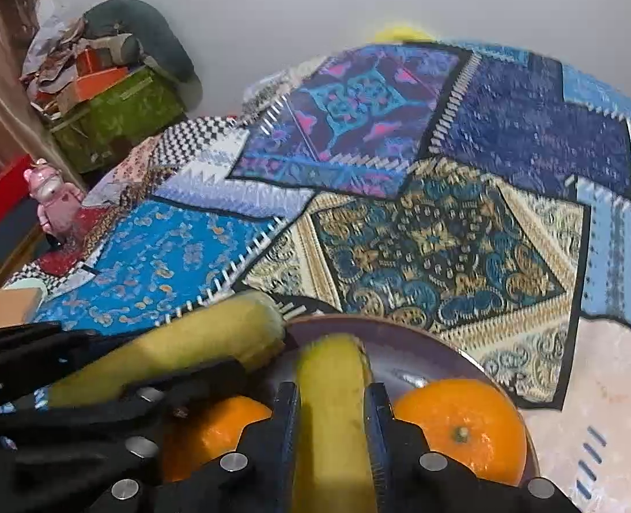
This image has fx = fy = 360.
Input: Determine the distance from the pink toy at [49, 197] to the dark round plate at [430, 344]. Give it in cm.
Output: 90.8
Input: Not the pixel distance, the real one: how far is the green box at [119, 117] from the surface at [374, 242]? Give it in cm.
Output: 132.5
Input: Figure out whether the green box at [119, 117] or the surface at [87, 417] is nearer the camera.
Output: surface at [87, 417]
